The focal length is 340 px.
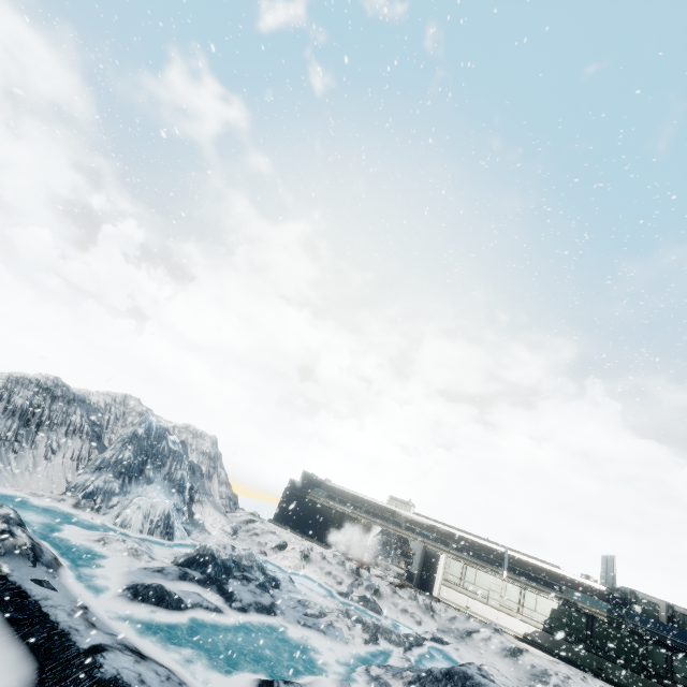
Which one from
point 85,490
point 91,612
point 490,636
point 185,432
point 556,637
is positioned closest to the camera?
point 91,612

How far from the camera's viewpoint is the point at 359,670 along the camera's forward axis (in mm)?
11664

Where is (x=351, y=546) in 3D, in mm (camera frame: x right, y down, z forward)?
(632, 15961, 26953)

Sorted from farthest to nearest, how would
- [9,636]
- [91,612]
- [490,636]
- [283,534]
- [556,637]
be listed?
[283,534] > [556,637] > [490,636] > [91,612] > [9,636]

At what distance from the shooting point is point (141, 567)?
1269cm

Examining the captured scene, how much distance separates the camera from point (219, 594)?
13.0 m

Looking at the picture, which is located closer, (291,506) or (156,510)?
(156,510)

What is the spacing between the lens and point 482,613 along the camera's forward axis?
22.2m

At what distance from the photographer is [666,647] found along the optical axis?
62.3ft

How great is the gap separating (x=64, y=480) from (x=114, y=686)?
16262mm

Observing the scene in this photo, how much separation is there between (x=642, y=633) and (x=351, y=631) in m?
18.4

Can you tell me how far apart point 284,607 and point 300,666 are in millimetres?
3553

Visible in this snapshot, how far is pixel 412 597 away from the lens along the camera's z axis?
21.1 m

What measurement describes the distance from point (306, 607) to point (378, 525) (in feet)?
43.9

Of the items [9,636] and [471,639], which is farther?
[471,639]

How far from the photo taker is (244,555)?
615 inches

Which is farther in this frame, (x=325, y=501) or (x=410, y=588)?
(x=325, y=501)

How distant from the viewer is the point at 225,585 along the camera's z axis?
44.3 ft

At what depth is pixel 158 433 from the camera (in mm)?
24453

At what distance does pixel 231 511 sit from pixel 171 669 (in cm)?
2016

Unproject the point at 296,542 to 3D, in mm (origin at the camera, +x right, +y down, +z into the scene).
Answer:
(-3239, 13813, 23828)

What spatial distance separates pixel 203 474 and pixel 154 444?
16.7ft

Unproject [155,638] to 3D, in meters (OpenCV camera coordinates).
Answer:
(-5.12, 8.01, 9.34)
